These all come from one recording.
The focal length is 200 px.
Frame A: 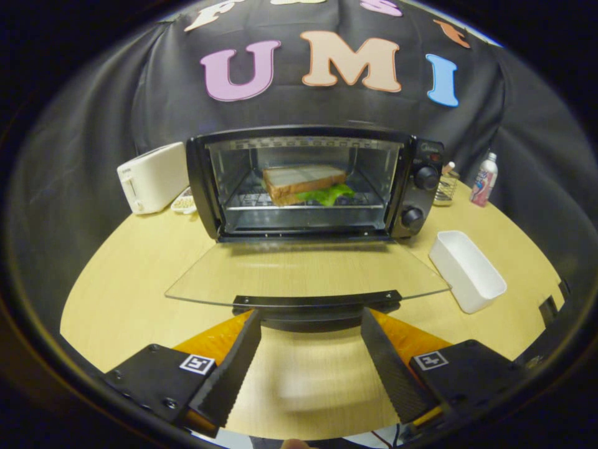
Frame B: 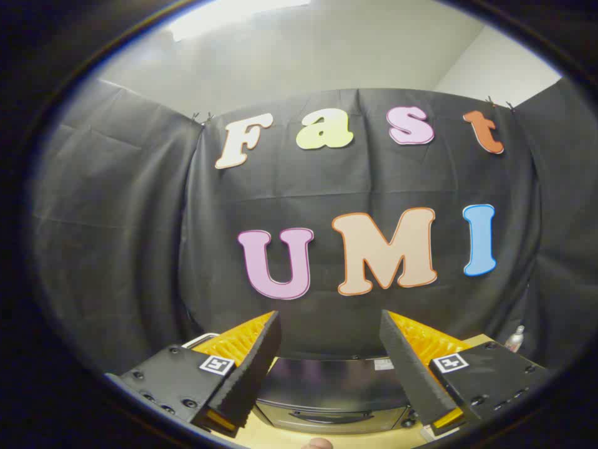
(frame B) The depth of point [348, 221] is 67.0 centimeters.
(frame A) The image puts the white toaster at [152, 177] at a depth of 38.7 centimeters.
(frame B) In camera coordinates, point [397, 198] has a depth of 64.5 centimeters.
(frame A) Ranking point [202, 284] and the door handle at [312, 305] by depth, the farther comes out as point [202, 284].
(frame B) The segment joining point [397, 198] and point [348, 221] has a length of 20.1 centimeters.
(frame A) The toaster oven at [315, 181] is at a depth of 29.0 centimeters.
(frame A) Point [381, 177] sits 29.6 centimeters from the camera.
